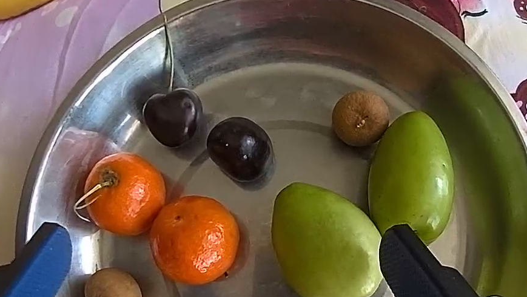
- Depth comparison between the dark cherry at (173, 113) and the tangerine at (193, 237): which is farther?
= dark cherry
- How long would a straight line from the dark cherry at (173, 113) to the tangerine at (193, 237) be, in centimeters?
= 6.1
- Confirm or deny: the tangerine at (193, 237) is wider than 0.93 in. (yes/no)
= yes
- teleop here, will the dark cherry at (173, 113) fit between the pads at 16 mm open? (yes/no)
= no
